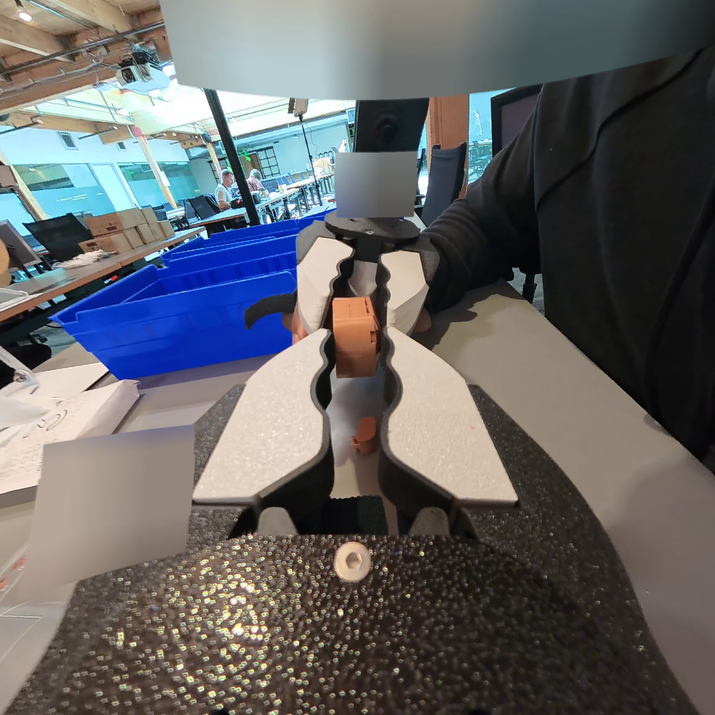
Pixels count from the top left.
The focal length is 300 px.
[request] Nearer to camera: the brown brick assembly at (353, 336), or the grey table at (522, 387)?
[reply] the brown brick assembly
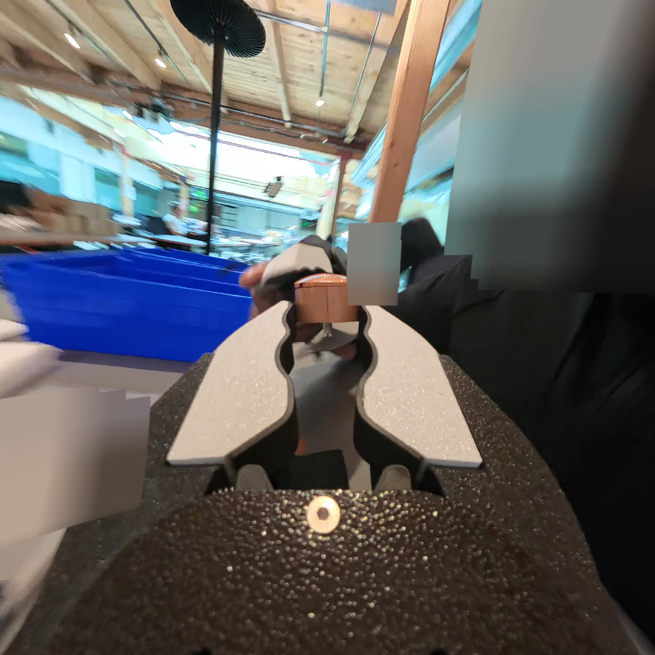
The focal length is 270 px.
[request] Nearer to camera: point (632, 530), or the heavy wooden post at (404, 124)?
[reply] point (632, 530)
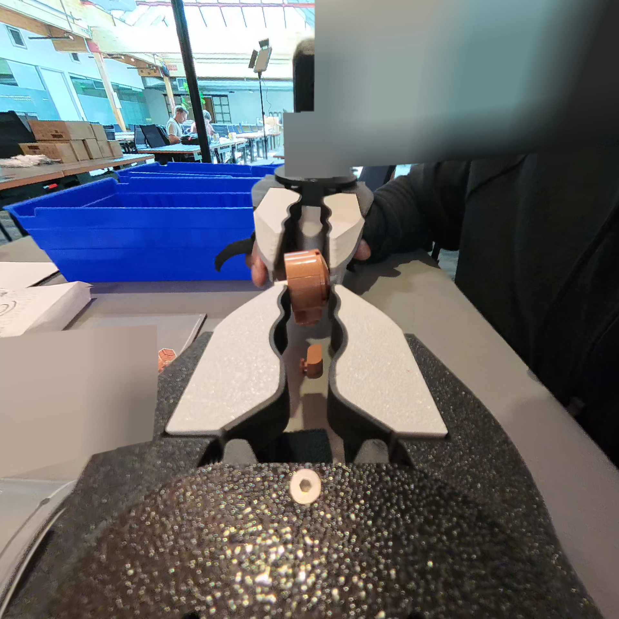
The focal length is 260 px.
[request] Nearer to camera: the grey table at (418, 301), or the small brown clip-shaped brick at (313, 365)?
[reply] the small brown clip-shaped brick
